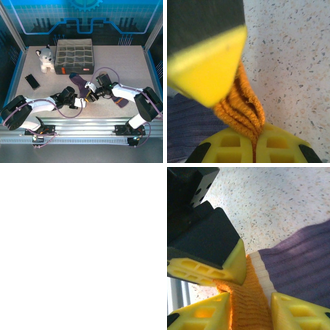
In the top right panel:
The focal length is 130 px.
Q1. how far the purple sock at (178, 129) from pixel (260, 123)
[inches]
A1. Taking depth into account, the purple sock at (178, 129) and pixel (260, 123) are 5.3 inches apart.

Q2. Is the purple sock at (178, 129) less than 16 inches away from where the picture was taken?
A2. yep

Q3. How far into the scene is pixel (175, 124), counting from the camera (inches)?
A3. The depth of pixel (175, 124) is 6.6 inches.

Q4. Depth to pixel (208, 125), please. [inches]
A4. In this image, the depth of pixel (208, 125) is roughly 5.8 inches.

